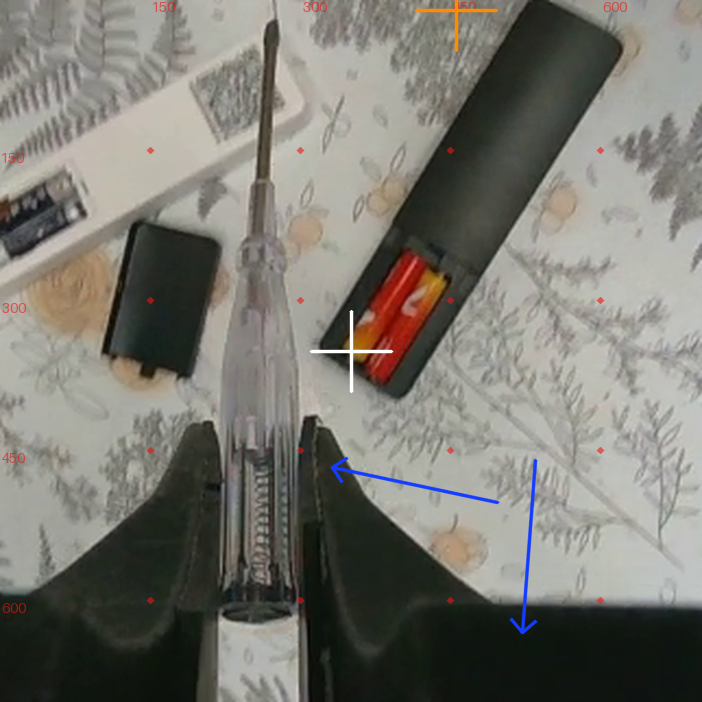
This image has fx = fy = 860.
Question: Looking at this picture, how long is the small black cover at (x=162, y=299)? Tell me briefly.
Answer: About 5.8 cm.

